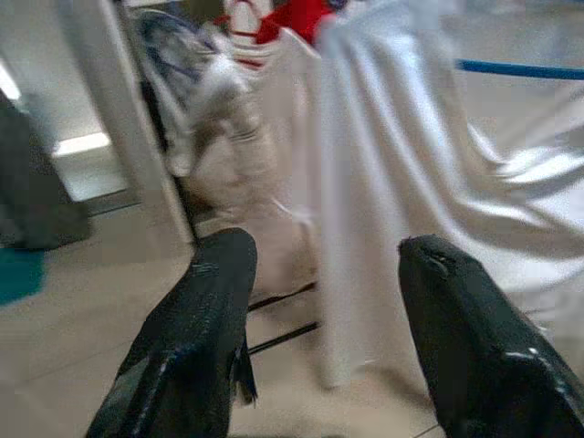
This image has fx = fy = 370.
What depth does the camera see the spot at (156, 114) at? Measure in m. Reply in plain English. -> The image puts the spot at (156, 114) at a depth of 0.655 m.
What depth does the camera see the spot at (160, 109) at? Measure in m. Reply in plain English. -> The image puts the spot at (160, 109) at a depth of 0.652 m.
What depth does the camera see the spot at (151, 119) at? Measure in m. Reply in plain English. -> The image puts the spot at (151, 119) at a depth of 0.667 m.
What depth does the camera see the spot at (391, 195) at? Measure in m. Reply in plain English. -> The image puts the spot at (391, 195) at a depth of 0.401 m.
